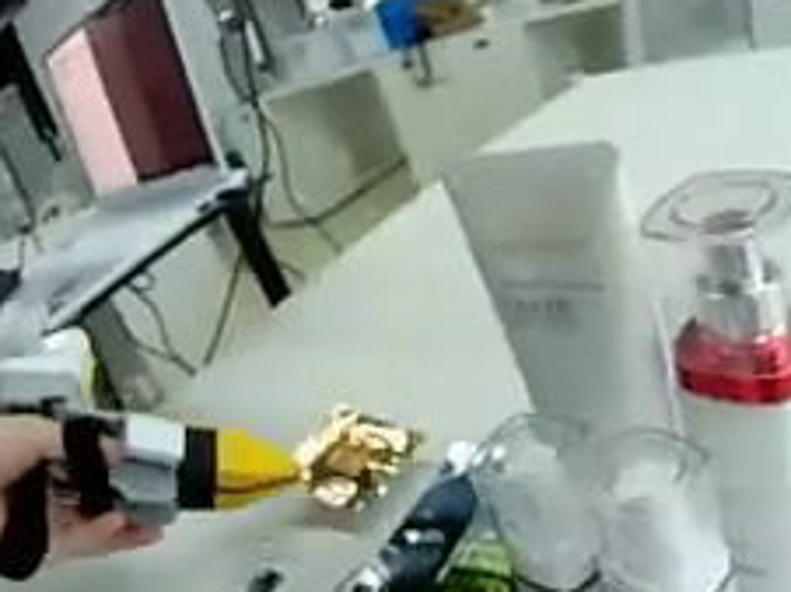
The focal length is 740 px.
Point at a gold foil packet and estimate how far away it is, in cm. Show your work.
Location: (351, 460)
Endpoints: (316, 494), (383, 422)
Size in the image = sqrt((383 - 316)^2 + (494 - 422)^2) = 98 px
Physical size ≈ 5.5 cm
Depth = focal length * physical size / size in the image = 740 * 5.5 / 98 = 41.5 cm
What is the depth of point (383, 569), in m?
0.349
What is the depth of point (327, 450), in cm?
40.3
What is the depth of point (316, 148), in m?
3.703
